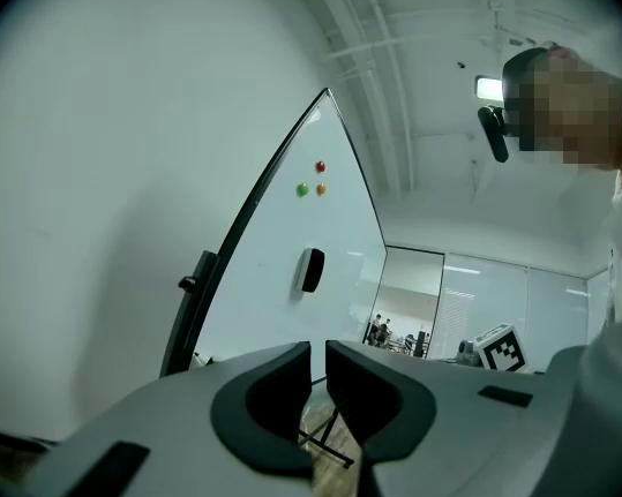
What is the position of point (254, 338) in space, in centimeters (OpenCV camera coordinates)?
(-13.0, 20.5, 35.8)

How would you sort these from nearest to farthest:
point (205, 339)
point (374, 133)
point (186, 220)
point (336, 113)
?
point (205, 339), point (336, 113), point (186, 220), point (374, 133)

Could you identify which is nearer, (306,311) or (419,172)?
(306,311)

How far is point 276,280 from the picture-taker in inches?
15.58

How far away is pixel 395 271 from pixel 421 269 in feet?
1.162

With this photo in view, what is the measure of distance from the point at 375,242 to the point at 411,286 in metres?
1.481

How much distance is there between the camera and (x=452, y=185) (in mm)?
2078

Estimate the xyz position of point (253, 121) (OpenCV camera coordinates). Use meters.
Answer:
(-0.316, -0.704, 0.827)

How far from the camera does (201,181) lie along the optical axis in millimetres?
674

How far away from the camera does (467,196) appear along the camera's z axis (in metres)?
1.986

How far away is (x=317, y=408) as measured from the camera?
4.626 ft

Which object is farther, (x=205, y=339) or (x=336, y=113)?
(x=336, y=113)

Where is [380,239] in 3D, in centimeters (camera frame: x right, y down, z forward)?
(44.3, -6.3, 107.1)

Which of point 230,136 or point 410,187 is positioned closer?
point 230,136

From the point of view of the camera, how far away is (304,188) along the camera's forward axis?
43.0 centimetres

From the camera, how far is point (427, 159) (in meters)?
1.970

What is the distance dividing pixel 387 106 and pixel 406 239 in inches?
66.61

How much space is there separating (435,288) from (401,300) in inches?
19.02

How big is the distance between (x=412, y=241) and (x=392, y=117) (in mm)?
1600

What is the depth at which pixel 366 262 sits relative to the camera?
0.942 m

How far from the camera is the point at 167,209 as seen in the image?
22.77 inches

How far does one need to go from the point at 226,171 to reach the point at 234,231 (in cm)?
65.7

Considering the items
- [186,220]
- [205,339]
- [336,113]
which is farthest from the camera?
[186,220]
